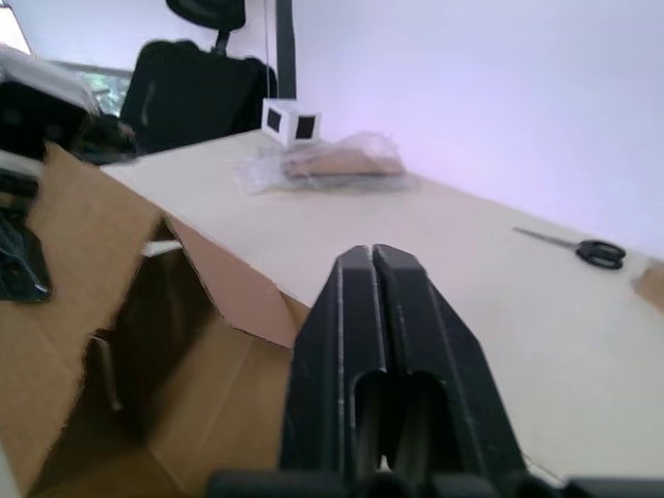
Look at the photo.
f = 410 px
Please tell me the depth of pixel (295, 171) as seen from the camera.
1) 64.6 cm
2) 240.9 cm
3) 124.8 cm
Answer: 1
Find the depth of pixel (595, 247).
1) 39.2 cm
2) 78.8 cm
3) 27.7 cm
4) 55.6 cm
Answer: 4
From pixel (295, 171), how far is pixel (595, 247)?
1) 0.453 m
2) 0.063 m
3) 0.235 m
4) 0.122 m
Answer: 1
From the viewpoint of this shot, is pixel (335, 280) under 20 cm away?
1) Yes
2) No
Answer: 1
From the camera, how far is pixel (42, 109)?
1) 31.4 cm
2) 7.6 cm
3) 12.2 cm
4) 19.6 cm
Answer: 4
